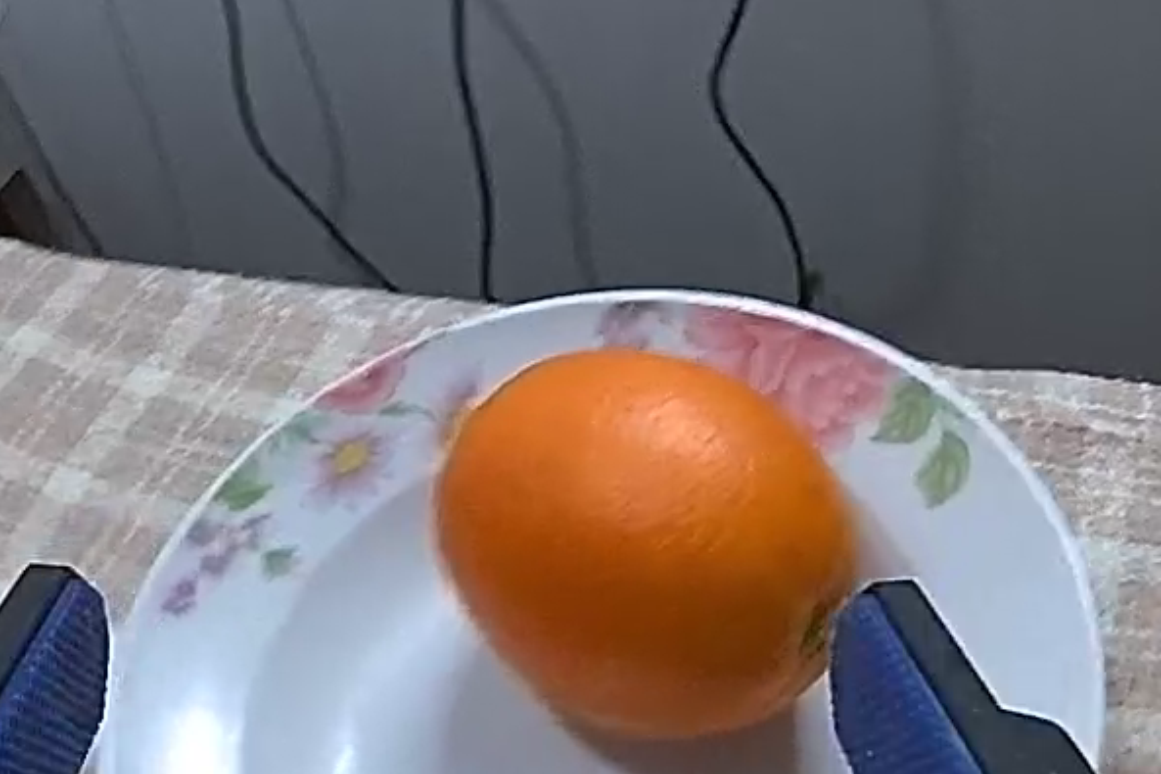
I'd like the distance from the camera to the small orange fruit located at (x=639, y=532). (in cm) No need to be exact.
About 18cm
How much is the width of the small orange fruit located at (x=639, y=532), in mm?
About 70mm
